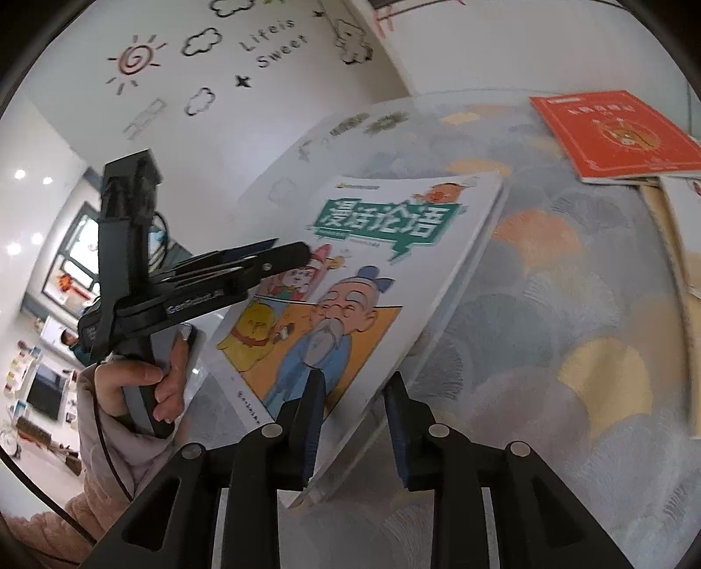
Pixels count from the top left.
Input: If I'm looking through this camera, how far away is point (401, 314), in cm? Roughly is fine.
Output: ~13 centimetres
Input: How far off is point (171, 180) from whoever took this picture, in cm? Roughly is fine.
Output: ~95 centimetres
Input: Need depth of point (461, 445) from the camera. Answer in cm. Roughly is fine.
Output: ~7 centimetres
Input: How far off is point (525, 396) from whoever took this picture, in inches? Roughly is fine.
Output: ~4 inches
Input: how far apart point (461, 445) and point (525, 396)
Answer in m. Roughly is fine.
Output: ~0.06 metres
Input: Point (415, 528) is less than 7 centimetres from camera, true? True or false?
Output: False
